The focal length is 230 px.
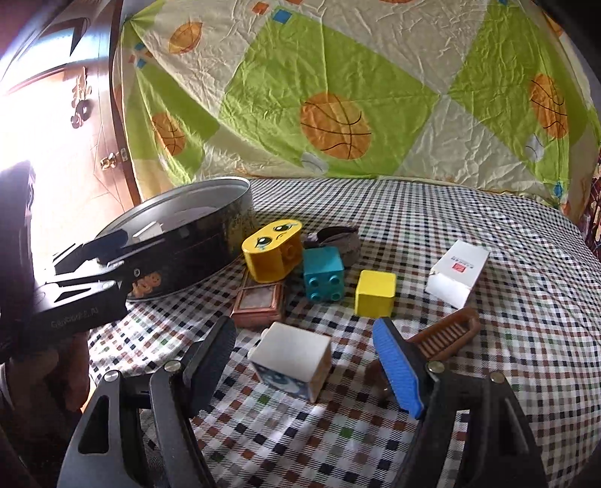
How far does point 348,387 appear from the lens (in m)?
0.124

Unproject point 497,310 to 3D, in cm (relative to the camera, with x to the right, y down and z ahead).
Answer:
(17.2, 4.6, 14.6)

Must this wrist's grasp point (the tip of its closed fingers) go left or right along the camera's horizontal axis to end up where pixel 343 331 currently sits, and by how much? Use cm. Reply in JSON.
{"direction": "right", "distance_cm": 2.8}

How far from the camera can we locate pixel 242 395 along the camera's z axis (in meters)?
0.125

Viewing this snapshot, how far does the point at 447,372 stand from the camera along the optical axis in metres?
0.065

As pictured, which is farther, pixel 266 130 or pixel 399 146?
pixel 266 130

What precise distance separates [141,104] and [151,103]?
7.8 cm

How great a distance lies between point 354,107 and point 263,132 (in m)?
0.225

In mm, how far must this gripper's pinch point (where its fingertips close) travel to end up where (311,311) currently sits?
55

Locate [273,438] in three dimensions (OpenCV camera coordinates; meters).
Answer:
(-0.017, 0.100, 0.099)

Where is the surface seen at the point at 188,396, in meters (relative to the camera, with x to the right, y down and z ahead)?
(-0.039, 0.046, 0.060)

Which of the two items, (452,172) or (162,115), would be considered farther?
(162,115)

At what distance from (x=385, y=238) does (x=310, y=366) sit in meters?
0.204

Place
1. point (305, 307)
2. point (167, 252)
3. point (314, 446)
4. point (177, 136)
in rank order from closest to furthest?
point (314, 446) → point (167, 252) → point (305, 307) → point (177, 136)

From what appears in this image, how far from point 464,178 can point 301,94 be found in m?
0.402

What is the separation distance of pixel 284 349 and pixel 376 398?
6.3 centimetres

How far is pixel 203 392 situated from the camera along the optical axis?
0.068 metres

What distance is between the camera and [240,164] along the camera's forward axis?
0.576m

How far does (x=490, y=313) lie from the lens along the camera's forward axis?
0.146 meters

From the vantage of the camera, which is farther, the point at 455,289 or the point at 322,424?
the point at 455,289

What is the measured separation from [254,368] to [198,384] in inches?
2.32

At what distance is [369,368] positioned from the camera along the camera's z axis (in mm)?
123

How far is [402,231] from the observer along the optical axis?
282 mm

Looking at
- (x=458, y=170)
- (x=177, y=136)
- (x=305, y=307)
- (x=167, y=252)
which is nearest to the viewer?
(x=167, y=252)

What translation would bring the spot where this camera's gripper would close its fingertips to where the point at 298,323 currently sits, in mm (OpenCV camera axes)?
(-5, 13, 45)

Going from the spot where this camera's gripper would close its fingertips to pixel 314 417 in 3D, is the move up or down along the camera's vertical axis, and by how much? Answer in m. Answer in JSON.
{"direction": "down", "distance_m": 0.054}

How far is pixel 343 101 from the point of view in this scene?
0.394m
